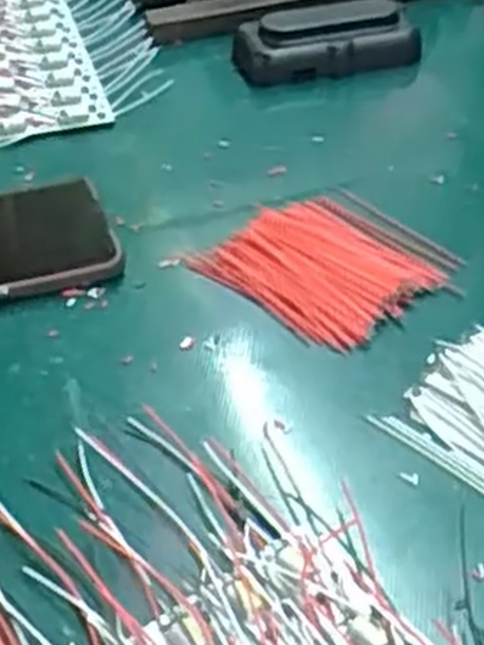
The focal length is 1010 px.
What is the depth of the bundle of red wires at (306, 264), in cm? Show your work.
Endpoints: (186, 261), (458, 266)
Physical span ≈ 12.4 cm
Span in the image = sqrt((458 - 186)^2 + (266 - 261)^2) = 272 px
Distance from the camera = focal length * physical span / span in the image = 1010 * 12.4 / 272 = 46.0 cm
